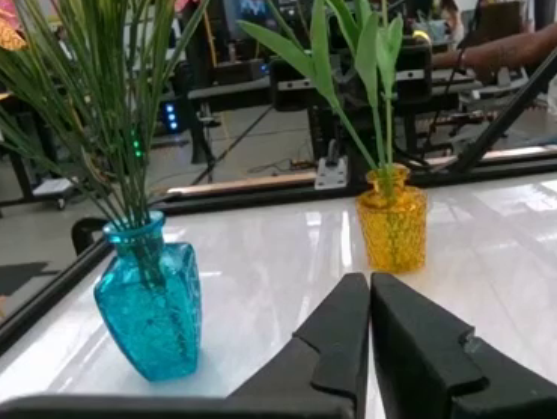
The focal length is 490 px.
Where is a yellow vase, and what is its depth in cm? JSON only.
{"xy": [390, 205], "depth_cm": 49.8}
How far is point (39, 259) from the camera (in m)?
3.11
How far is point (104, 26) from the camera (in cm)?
29.4
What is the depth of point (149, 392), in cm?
38.2
